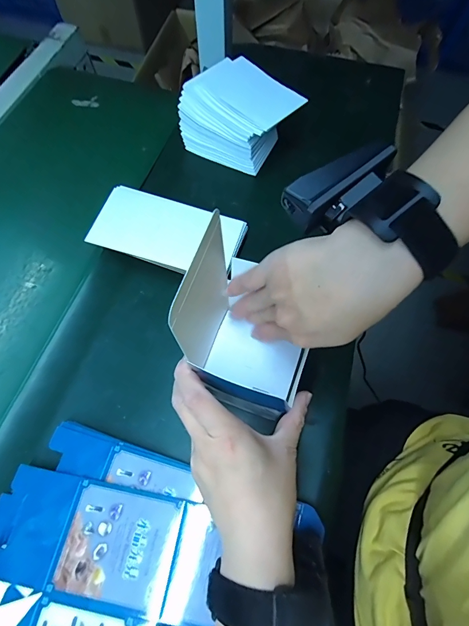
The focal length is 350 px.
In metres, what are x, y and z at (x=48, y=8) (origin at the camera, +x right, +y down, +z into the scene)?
(-0.781, -1.279, 1.447)

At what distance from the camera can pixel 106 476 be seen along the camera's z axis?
11.85 inches

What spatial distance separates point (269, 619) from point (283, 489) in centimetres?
6.6

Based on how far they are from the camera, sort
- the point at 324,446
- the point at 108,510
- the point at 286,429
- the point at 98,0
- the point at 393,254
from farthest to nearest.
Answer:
the point at 98,0, the point at 324,446, the point at 108,510, the point at 286,429, the point at 393,254

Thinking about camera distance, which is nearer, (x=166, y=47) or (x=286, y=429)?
(x=286, y=429)

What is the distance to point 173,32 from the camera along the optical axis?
0.904 m

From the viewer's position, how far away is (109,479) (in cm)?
30.0

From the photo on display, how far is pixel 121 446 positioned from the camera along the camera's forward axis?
313mm

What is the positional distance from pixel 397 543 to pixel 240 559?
0.647 ft

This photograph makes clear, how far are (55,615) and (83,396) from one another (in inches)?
6.53

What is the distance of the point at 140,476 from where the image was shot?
0.992ft

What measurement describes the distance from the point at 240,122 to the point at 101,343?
287 millimetres

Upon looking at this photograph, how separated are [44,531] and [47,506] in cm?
1.8

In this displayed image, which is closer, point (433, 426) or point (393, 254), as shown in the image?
point (393, 254)

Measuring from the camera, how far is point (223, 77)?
395 millimetres

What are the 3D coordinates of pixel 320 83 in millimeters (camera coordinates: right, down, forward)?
(126, -333, 502)

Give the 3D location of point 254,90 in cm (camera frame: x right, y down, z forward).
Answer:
(2.3, -25.6, 39.8)

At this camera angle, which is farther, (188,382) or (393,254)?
(188,382)

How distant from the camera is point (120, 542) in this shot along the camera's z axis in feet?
0.916

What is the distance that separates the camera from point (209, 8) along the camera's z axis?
43.9 cm

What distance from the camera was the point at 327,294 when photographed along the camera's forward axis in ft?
0.677

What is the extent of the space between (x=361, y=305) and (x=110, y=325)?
272mm

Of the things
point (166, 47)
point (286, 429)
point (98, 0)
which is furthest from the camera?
point (98, 0)
